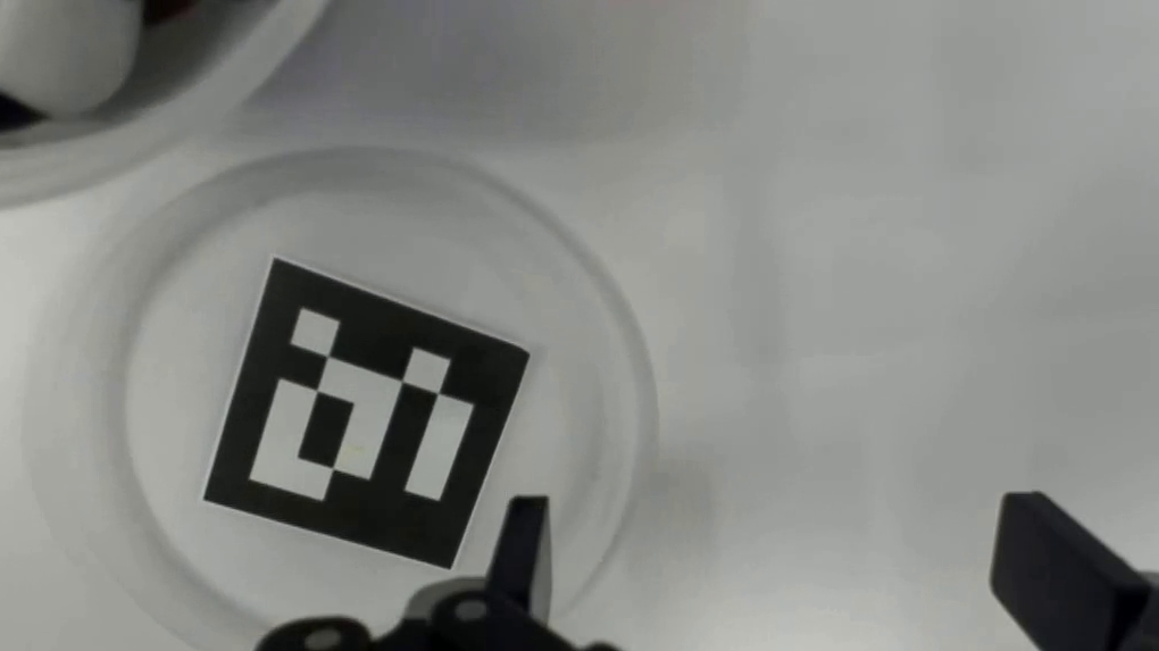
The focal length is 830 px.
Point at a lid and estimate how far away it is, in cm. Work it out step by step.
Position in the image: (343, 359)
Edge pixels: (25, 444), (645, 351)
Apparent size = sqrt((645 - 25)^2 + (444 - 351)^2) = 627 px
Physical size ≈ 13.3 cm
Distance from the camera = focal length * physical size / apparent size = 830 * 13.3 / 627 = 17.6 cm
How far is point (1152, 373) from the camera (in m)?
0.202
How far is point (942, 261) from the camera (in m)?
0.189
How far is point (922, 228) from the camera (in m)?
0.186
